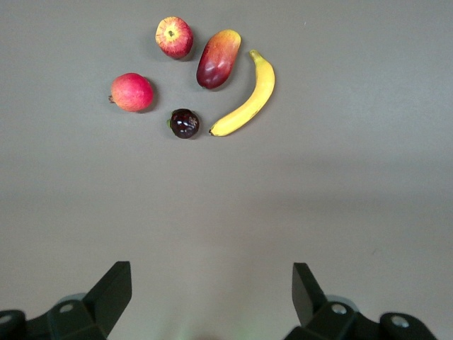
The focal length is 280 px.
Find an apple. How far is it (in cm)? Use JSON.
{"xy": [173, 33], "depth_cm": 50.4}
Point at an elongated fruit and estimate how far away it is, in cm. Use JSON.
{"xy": [217, 59], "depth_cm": 51.7}
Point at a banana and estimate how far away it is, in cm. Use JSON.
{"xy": [236, 118], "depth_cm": 55.5}
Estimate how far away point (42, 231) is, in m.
0.648
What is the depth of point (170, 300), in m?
0.672
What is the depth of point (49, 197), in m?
0.632
